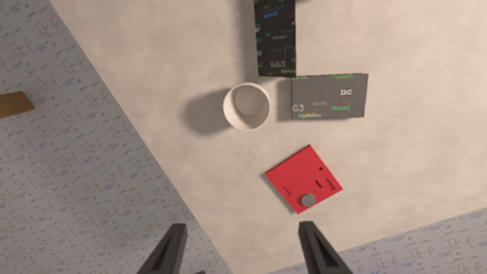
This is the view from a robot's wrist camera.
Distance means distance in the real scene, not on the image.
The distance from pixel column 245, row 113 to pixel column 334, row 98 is 15.8 centimeters.
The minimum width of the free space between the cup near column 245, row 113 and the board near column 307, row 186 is 10.3 centimeters.
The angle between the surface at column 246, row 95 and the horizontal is 0 deg.
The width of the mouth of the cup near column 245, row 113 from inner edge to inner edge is 7.4 centimeters.
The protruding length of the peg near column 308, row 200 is 0.6 centimeters.
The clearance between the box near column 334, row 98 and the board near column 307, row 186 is 5.5 centimeters.
